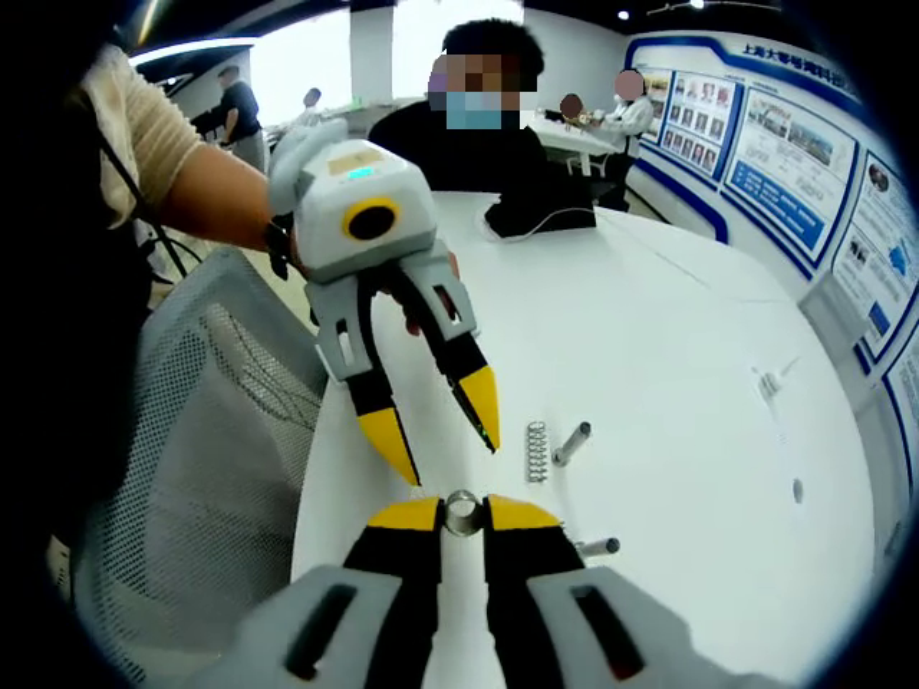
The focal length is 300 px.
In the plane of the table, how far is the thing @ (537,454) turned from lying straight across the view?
85 deg.
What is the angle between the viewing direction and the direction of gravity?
41 deg.
